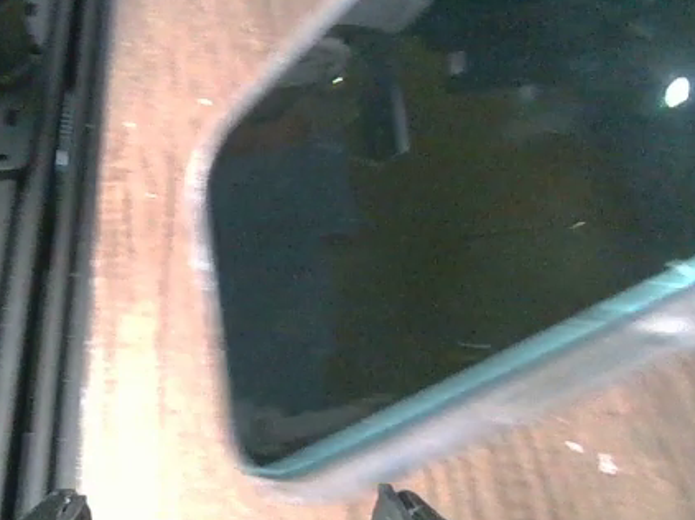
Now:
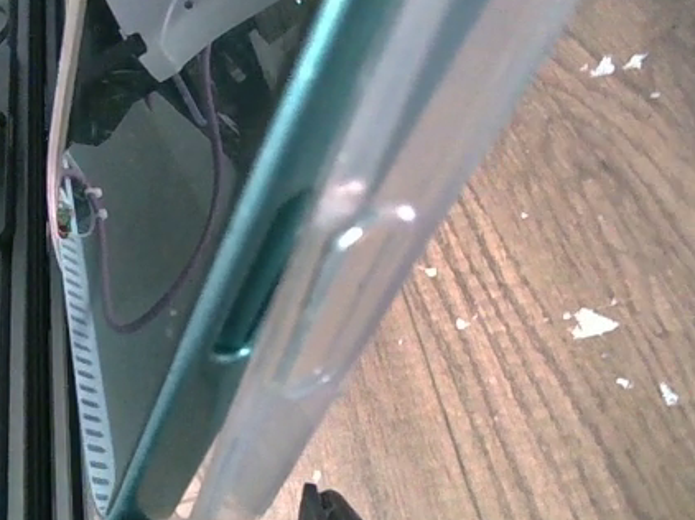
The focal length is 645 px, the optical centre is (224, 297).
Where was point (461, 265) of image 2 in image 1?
hidden
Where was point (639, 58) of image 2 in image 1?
hidden
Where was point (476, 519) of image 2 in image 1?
out of view
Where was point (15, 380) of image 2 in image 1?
[13, 317]
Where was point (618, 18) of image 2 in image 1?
hidden
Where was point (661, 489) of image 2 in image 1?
out of view
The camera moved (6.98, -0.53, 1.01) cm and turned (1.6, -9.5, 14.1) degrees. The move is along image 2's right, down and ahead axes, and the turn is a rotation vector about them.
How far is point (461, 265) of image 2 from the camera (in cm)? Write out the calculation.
Match in image 1: hidden, so can't triangulate
Depth by eye ≈ 33.1 cm
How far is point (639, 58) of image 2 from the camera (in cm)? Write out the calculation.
Match in image 1: hidden, so can't triangulate
Depth by eye ≈ 36.1 cm
